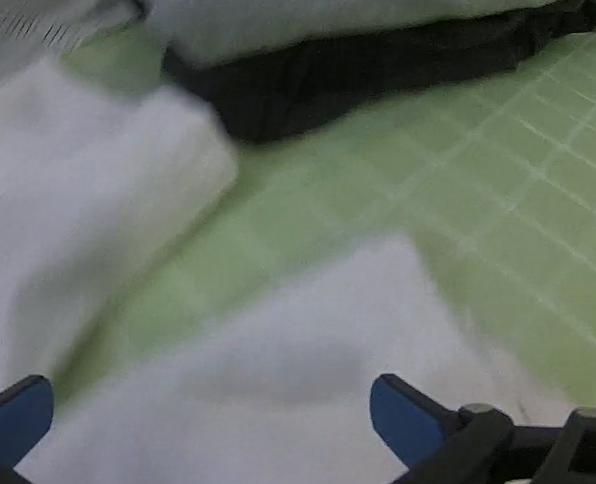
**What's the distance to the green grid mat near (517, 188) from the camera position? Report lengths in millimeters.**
Approx. 258 mm

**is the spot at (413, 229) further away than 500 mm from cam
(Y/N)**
N

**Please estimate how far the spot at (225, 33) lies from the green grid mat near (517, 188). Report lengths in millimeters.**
Approx. 170 mm

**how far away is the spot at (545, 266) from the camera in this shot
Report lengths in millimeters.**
Approx. 224 mm

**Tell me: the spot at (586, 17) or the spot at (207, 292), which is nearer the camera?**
The spot at (207, 292)

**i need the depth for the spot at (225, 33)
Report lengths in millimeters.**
Approx. 235 mm

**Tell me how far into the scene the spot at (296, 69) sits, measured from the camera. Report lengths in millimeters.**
Approx. 278 mm

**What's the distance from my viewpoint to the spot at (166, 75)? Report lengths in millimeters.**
Approx. 346 mm

